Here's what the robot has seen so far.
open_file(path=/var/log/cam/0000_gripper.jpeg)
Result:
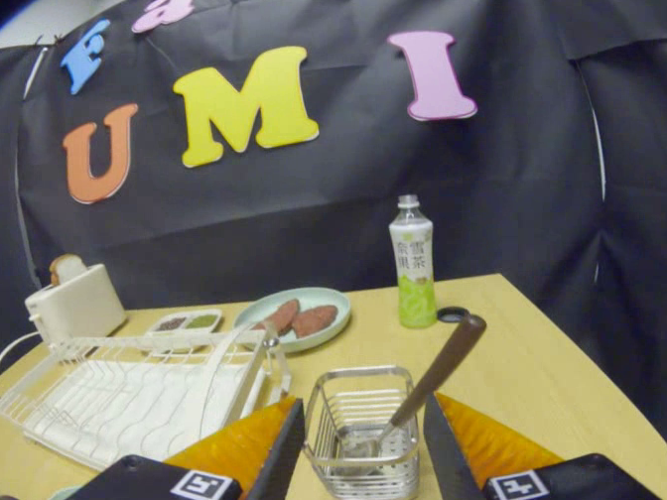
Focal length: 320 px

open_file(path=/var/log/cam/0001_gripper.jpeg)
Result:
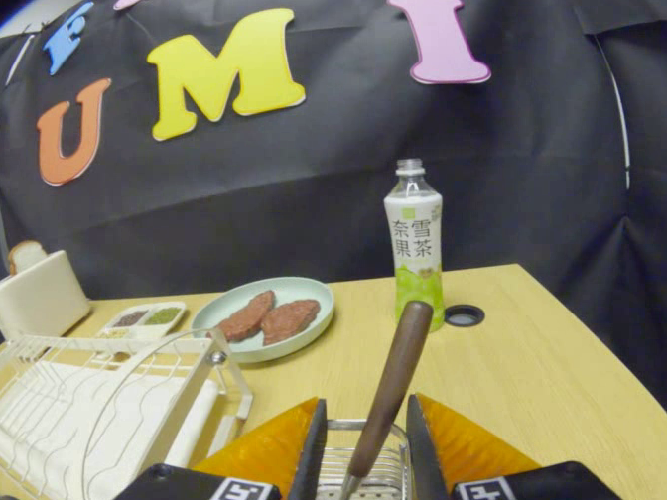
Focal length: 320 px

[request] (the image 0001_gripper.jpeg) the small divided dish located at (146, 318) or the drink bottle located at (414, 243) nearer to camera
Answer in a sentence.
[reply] Pretty sure it's the drink bottle.
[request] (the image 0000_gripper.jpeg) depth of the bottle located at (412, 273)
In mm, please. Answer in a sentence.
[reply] I'd say 429 millimetres.
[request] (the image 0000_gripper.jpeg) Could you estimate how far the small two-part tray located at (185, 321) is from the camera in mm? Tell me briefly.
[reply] 581 millimetres.
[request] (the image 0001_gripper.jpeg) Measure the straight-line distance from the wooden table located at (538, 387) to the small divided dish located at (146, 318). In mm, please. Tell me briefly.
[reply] Somewhere around 568 millimetres.
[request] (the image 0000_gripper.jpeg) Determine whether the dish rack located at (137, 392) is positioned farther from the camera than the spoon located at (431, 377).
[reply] Yes.
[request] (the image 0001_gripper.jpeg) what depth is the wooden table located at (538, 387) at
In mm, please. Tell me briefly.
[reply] Close to 210 millimetres.
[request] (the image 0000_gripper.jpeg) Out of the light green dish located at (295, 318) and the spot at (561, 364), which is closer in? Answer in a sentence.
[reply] The spot at (561, 364) is nearer.
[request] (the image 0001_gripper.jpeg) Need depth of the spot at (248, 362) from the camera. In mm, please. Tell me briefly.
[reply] Roughly 320 millimetres from the viewpoint.
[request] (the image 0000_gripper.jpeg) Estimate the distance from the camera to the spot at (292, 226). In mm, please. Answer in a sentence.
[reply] It's about 729 millimetres away.
